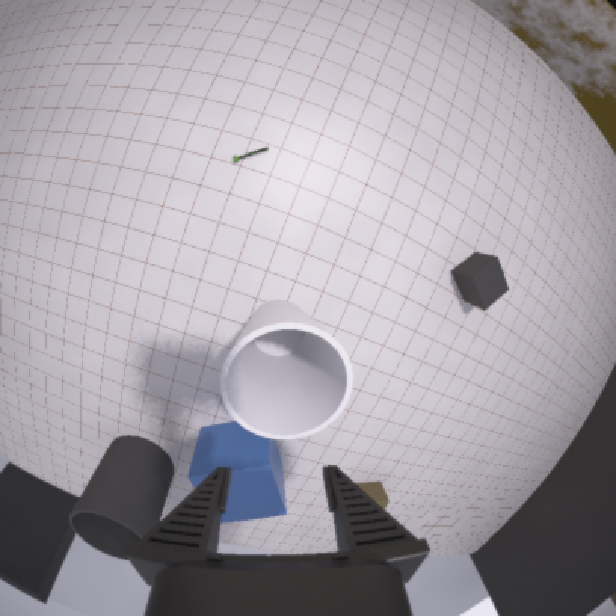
The cup @ (286, 375) sits 20 centimetres from the camera.
In camera coordinates, the cube @ (246, 468) has a depth of 18 centimetres.
From the viewpoint of this photo, the surface at (491, 582) is 32 centimetres away.
The mug @ (123, 495) has a depth from the camera of 17 centimetres.
The distance between the lens and the surface at (242, 325) is 22 centimetres.
Looking at the surface at (526, 574) and the surface at (70, 251), what sits nearer the lens is the surface at (70, 251).
From the viewpoint of this photo, the surface at (249, 497) is 19 centimetres away.
